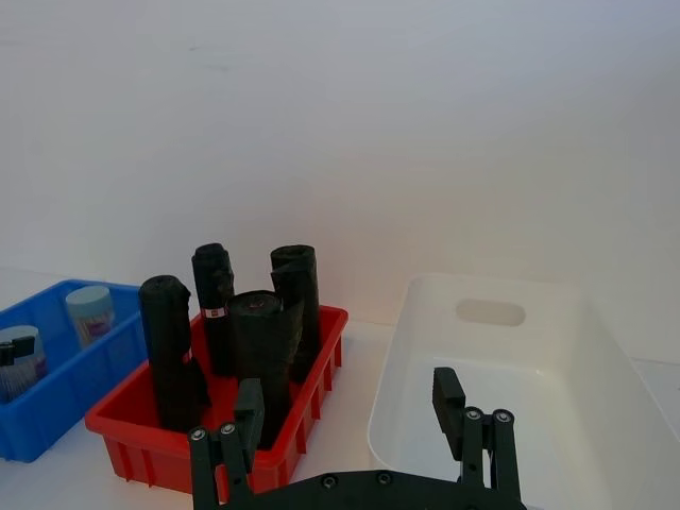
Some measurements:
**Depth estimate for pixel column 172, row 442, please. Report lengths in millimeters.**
about 323 mm

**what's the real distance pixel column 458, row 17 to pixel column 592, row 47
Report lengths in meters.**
about 0.14 m

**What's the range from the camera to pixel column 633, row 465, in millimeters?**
about 308 mm

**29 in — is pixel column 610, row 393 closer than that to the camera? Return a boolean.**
true

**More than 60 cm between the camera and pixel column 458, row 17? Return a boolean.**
false

